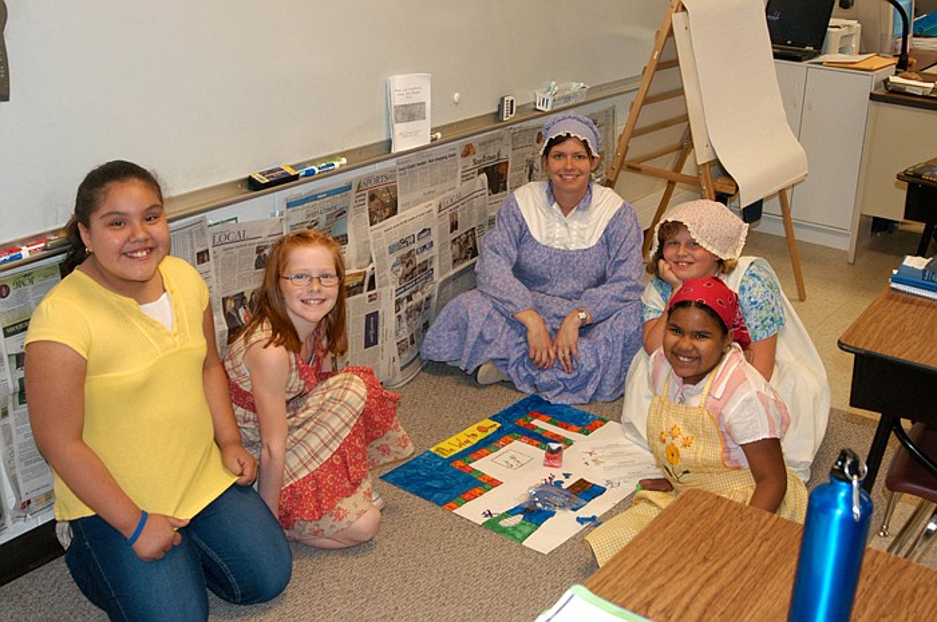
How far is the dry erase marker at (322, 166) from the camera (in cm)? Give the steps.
Edge pixels: (298, 174), (347, 161)
Real size across the line of sight ~ 13.3 cm
Apparent size = sqrt((347 - 298)**2 + (174 - 161)**2) = 51 px
Focal length ~ 1030 px
Distance = focal length * real size / apparent size = 1030 * 13.3 / 51 = 268.6 cm
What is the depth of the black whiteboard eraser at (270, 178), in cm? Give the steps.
Edge pixels: (247, 184), (298, 170)
Real size across the line of sight ~ 13.2 cm
Apparent size = sqrt((298 - 247)**2 + (184 - 170)**2) = 53 px
Distance = focal length * real size / apparent size = 1030 * 13.2 / 53 = 256.5 cm
